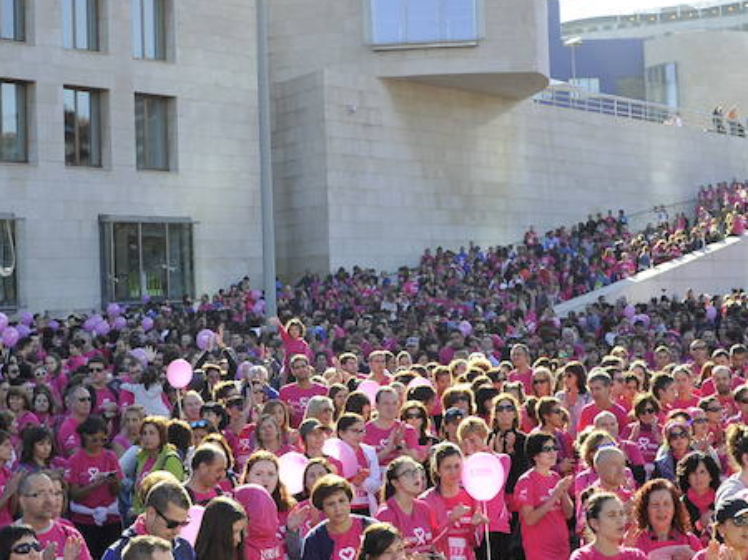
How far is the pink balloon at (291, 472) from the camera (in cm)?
815.6
